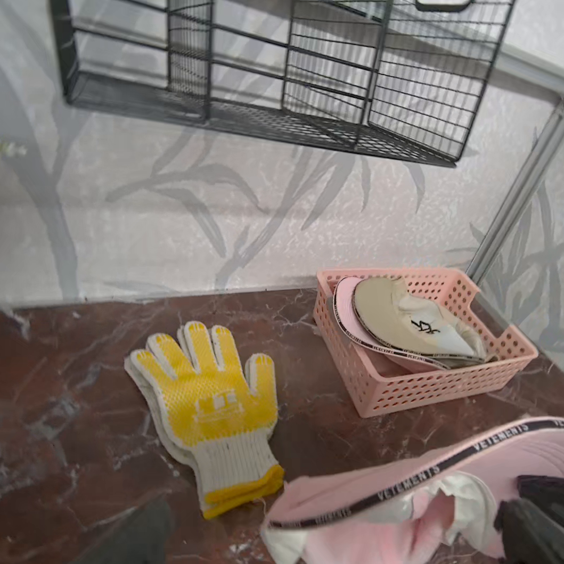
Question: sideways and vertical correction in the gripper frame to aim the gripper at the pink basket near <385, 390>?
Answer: 6.4 centimeters to the right and 18.1 centimeters down

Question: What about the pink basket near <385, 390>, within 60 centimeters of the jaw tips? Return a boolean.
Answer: true

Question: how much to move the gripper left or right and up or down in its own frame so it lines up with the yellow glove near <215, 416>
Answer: 12.9 centimeters to the left and 18.4 centimeters down

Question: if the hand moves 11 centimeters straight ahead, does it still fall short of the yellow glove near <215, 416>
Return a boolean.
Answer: true

